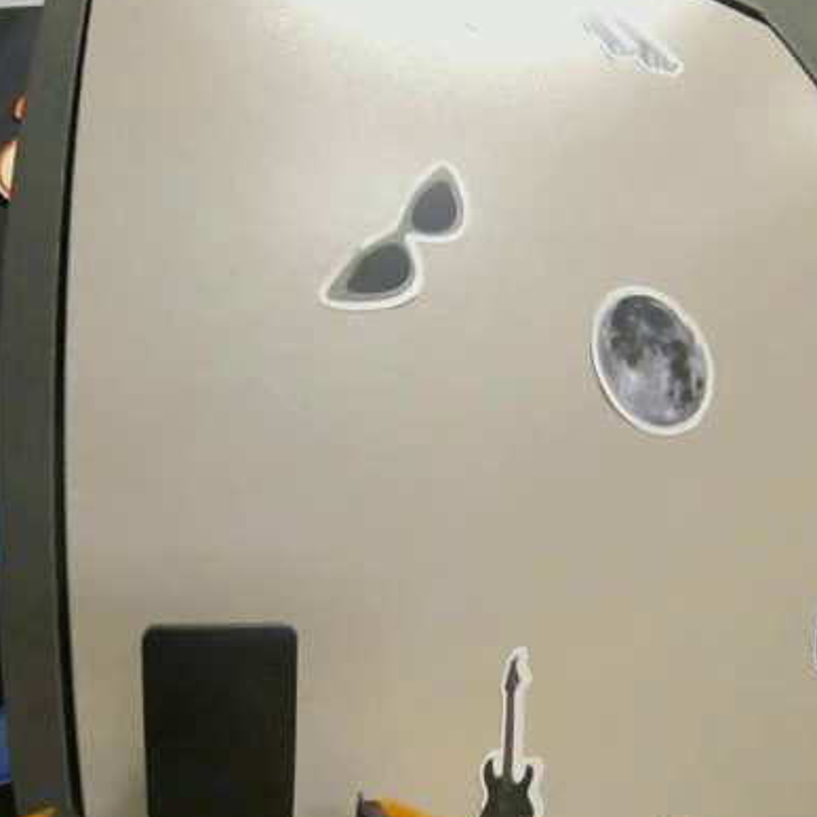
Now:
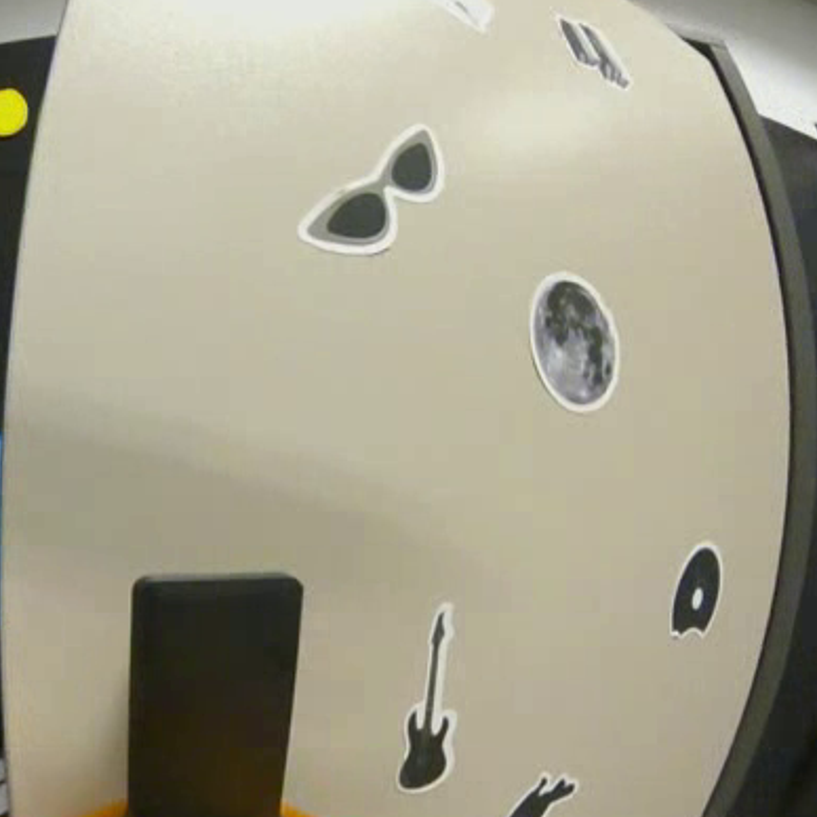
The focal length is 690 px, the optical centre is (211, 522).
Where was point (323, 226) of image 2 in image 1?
moved
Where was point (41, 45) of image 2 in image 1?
out of view
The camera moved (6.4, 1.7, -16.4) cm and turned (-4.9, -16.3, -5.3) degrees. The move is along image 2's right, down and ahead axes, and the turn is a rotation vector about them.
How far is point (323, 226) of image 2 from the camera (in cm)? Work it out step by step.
Same point in image 1: it moved, so can't triangulate
Depth ≈ 14.6 cm
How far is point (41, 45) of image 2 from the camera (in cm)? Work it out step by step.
Same point in image 1: out of view, so can't triangulate
Depth ≈ 74.1 cm
